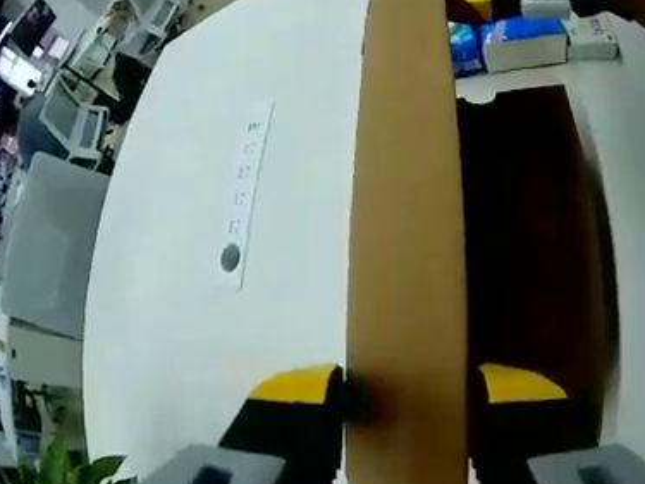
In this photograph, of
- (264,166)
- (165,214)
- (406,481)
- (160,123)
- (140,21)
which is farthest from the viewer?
(140,21)

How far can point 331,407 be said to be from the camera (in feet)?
0.309

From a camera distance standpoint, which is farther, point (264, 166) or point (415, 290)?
point (264, 166)

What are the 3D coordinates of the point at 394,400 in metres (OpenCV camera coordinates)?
(0.021, 0.052, 0.109)

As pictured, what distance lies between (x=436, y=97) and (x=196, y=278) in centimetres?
50.6

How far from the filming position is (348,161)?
0.451 m

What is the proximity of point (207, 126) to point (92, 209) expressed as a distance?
0.512m

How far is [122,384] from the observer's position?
631mm

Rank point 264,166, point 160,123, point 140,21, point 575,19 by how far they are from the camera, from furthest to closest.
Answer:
point 140,21 → point 160,123 → point 264,166 → point 575,19

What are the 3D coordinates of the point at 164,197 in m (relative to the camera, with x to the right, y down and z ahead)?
(-0.324, -0.082, 0.683)

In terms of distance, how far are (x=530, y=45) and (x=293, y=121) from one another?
0.351 metres

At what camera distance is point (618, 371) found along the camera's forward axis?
230mm

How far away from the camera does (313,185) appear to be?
0.471 meters

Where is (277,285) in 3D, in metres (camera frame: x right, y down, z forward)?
(-0.058, 0.055, 0.462)

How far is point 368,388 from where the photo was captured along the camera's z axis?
11.3 cm

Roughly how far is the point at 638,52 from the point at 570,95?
0.413ft

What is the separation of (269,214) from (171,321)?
0.867 feet

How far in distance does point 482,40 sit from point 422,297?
35.7 cm

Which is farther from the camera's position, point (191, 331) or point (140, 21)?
point (140, 21)

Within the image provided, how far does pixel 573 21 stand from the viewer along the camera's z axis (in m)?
0.295

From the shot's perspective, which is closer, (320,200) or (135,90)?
(320,200)

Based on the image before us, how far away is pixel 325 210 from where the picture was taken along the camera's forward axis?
44.9 cm

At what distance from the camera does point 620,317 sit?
24.1 centimetres
